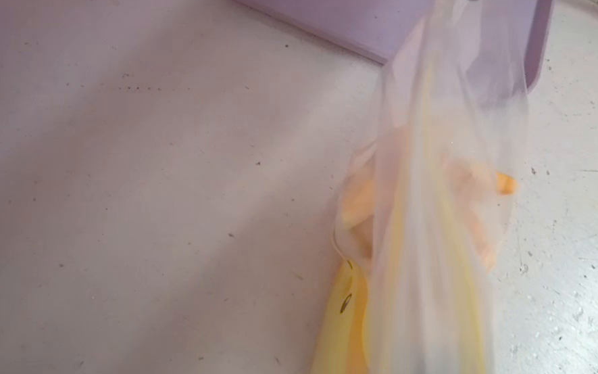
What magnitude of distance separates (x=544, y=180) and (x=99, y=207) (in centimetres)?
23.1

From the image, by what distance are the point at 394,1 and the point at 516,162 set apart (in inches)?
5.06

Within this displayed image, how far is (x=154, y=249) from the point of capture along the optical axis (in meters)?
0.242

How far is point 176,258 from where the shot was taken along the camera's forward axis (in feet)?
0.787

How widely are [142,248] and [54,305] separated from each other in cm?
3.6

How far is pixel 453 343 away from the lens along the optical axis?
0.086 metres

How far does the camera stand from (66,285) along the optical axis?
0.238m

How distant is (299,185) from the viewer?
9.81 inches

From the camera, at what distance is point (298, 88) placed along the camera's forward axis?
0.267m

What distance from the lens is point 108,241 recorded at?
0.244 metres

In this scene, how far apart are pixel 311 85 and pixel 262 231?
8.2cm

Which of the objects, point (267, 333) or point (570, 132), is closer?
point (267, 333)

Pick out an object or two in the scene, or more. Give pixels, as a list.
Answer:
- bag (435, 287)

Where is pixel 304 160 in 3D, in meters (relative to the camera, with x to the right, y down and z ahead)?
(0.005, -0.014, 0.253)

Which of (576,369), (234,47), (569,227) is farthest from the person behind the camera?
(234,47)

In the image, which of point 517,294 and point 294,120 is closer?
point 517,294

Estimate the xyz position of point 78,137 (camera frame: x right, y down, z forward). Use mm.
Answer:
(-102, -25, 260)

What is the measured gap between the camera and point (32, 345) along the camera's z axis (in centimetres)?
23.2
